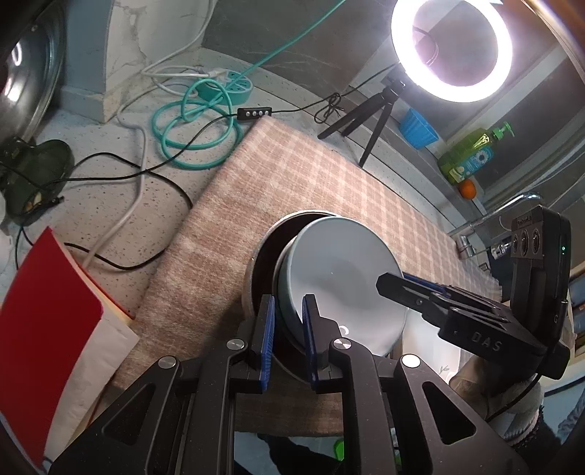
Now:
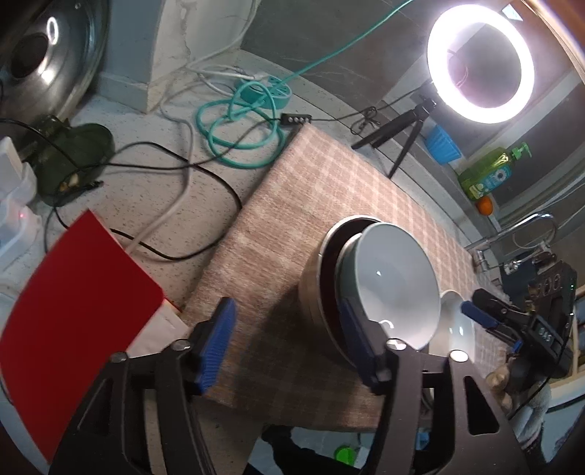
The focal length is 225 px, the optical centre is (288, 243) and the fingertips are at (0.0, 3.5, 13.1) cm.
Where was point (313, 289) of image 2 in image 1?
[246, 296]
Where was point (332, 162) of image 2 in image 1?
[291, 154]
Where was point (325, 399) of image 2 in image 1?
[286, 404]
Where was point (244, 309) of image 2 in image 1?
[193, 317]
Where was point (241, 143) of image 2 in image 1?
[195, 143]
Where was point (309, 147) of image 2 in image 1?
[265, 141]
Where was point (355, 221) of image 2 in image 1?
[301, 216]
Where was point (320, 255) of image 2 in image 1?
[254, 256]
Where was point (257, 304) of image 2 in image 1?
[206, 310]
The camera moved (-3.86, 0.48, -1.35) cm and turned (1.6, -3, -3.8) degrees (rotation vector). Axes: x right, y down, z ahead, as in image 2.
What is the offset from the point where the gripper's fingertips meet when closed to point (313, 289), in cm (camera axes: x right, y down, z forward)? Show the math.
Same point in image 1: (246, 296)
Lens distortion: small
Corrected for the turn = (246, 296) rotated by (-1.6, 3, 3.8) degrees = (254, 300)
Disparity in x = 254 - 313 = -59 px
Pixels from centre = 254 - 288 = -34 px
Depth = (focal length · move right - pixels from centre · move ahead) / disparity = (225 · (-3.86) - (-34) · (-1.35)) / (-59) = (-868.5 - 45.9) / (-59) = -914.4 / (-59) = 15.5 cm
Right of the camera = (x - centre x) · depth / focal length = (313 - 288) · 15.5 / 225 = 1.7 cm
Down from the camera = (y - centre y) · depth / focal length = (289 - 243) · 15.5 / 225 = 3.2 cm
From the fingertips = (right, down, depth) - fingertips = (1.7, 3.2, 15.5) - (0.0, 3.5, 13.1) = (1.7, -0.3, 2.4) cm
Is that point where the fingertips would close? no
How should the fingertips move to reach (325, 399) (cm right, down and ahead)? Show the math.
Same point in image 1: (286, 404)
Lens distortion: too large to triangulate
Depth ≈ 18.6 cm
Right of the camera ≈ 3.7 cm
Down from the camera ≈ 15.8 cm
From the fingertips = (right, down, depth) - fingertips = (3.7, 15.8, 18.6) - (0.0, 3.5, 13.1) = (3.7, 12.3, 5.5) cm
Is that point where the fingertips would close? no
